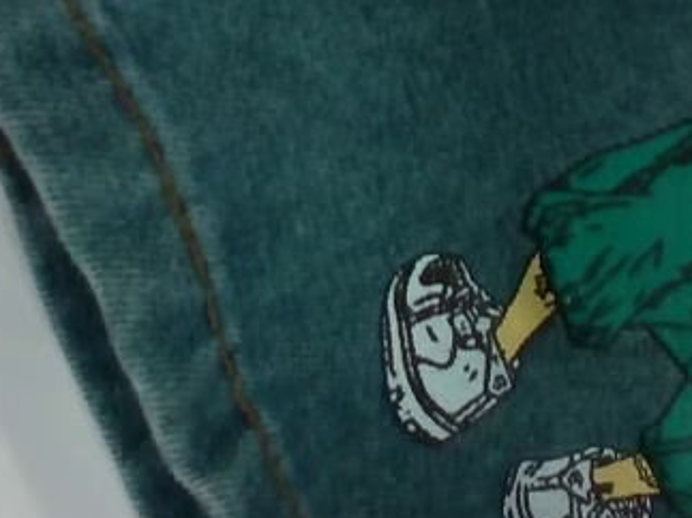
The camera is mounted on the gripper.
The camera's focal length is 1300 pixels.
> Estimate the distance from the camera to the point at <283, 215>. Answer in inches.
6.9 in.
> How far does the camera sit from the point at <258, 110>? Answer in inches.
6.8 in.
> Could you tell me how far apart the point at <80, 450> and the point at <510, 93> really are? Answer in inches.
3.1 in.
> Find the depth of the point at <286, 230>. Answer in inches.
6.9 in.
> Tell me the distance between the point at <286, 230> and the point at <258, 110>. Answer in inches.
0.6 in.
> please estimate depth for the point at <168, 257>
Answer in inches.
6.6 in.
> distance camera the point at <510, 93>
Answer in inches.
7.4 in.
